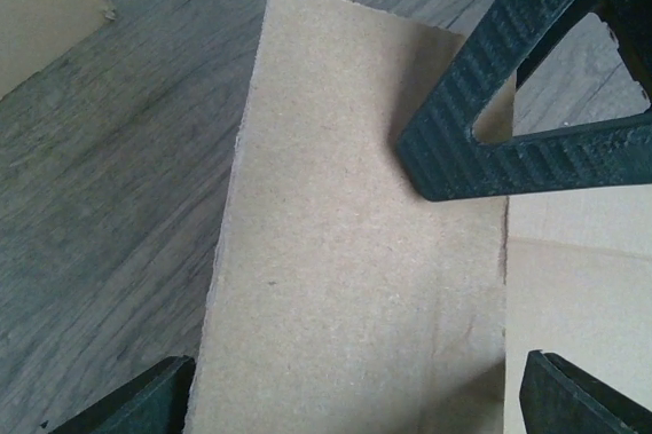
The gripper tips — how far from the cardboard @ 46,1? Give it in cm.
29.1 cm

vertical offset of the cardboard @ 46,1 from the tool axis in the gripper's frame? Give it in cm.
up by 7.7 cm

